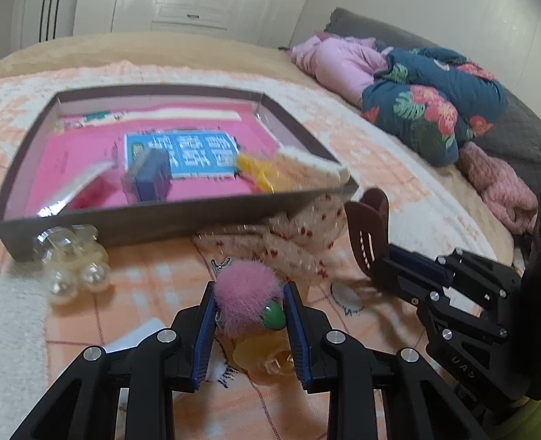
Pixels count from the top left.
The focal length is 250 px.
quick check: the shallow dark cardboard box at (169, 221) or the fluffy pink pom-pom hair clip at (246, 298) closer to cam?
fluffy pink pom-pom hair clip
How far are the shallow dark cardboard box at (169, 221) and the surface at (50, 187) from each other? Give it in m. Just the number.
0.12
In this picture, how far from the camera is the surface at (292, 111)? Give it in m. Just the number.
0.43
